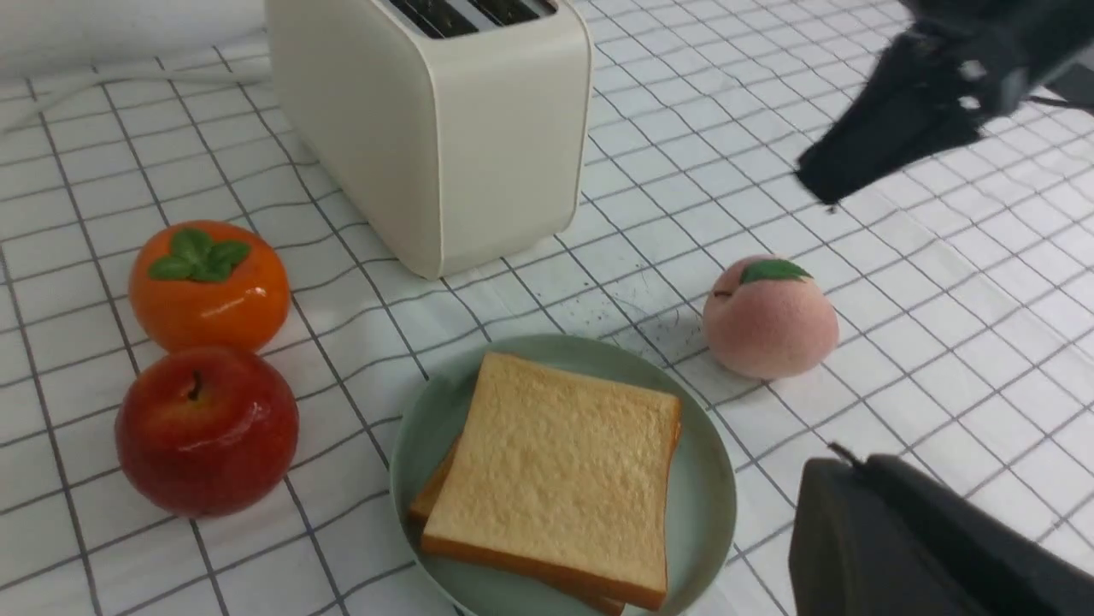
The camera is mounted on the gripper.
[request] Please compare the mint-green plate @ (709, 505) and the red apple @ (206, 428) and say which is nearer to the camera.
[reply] The red apple
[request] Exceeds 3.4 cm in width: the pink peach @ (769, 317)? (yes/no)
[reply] Yes
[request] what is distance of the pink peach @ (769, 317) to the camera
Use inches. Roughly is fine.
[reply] 17 in
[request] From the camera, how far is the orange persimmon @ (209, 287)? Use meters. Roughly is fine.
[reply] 0.41 m
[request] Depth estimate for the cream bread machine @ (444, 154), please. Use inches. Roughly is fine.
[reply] 16 in
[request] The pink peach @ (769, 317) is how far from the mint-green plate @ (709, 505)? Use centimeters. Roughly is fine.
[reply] 11 cm
